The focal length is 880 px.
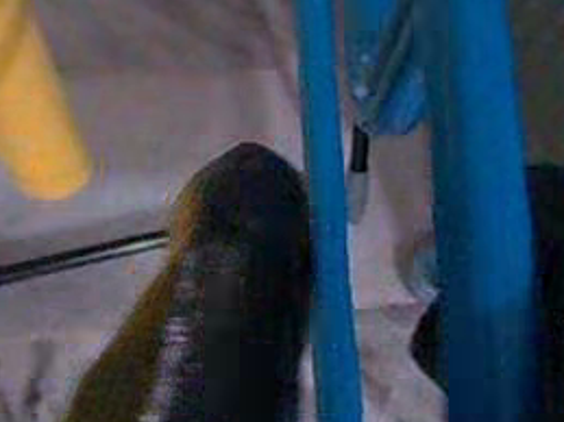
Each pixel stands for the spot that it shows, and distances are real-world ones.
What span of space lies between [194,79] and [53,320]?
0.997 ft

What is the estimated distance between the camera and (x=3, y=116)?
369mm

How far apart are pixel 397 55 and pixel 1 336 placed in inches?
29.85

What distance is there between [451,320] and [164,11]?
968 millimetres

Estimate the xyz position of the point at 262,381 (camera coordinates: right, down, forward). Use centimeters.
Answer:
(-0.1, 1.3, 6.8)

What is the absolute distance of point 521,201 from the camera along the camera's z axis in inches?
2.98

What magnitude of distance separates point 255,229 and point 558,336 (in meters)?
0.027

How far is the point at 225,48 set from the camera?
0.986 m

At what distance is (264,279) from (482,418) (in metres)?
0.021

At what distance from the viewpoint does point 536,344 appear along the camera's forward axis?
7.0 centimetres

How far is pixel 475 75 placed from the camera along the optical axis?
8.2cm

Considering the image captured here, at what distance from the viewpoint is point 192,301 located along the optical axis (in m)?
0.070

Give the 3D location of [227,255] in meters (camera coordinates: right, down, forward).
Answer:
(-0.004, 0.004, 0.074)

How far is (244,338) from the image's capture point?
0.225ft

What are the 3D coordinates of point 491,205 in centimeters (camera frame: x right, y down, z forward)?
(1.8, -0.1, 7.5)

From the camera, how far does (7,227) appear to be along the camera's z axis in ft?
2.781

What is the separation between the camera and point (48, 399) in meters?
0.785
